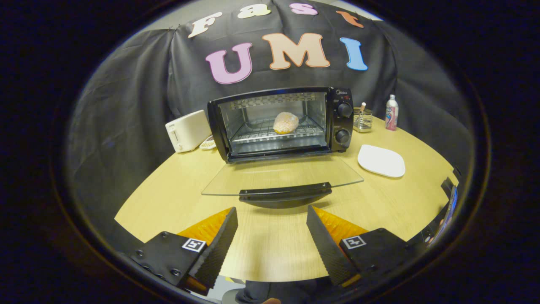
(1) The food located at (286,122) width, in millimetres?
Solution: Approximately 58 mm.
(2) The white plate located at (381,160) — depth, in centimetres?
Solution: The depth is 28.3 cm.
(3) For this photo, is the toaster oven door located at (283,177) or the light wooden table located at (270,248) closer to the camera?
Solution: That would be the light wooden table.
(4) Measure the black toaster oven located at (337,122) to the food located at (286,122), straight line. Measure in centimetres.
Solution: Looks like 12.3 cm.
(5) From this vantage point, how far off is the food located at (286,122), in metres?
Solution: About 0.316 m from the camera.
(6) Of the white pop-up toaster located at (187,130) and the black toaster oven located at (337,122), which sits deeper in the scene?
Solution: The white pop-up toaster is the farther one.
